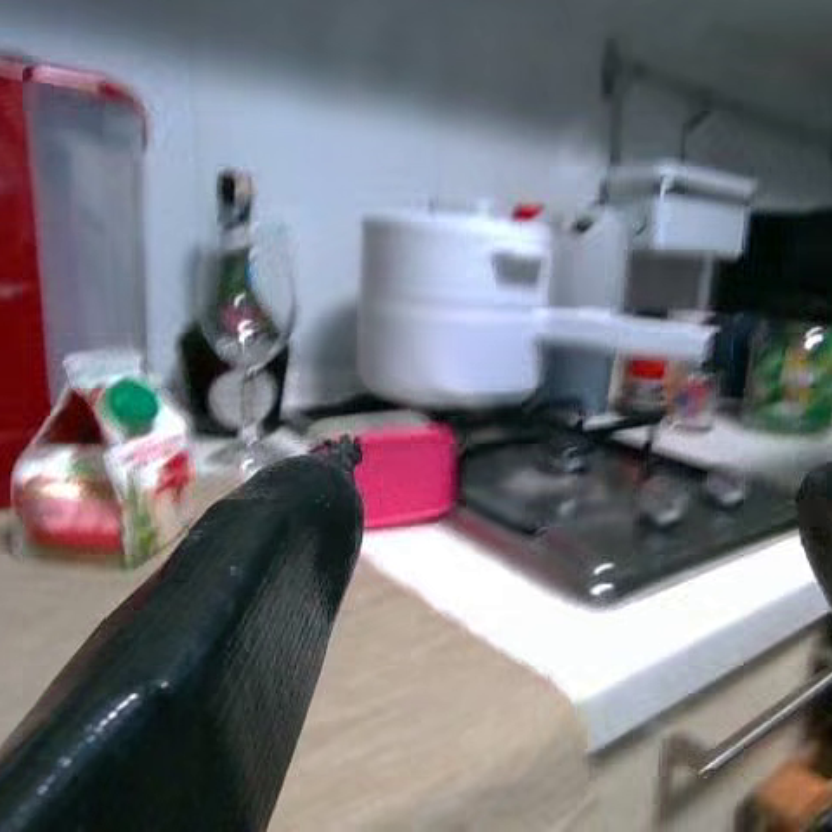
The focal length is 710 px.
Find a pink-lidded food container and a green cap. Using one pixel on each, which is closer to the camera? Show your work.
Pink-lidded food container: at (408, 467), depth ≈ 47.6 cm
Green cap: at (130, 403), depth ≈ 40.0 cm
Depths: 40.0 < 47.6
Answer: green cap
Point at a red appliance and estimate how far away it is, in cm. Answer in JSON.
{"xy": [54, 130], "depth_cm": 43.4}
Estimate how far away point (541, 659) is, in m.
0.34
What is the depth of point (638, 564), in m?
0.43
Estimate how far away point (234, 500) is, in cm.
7.8
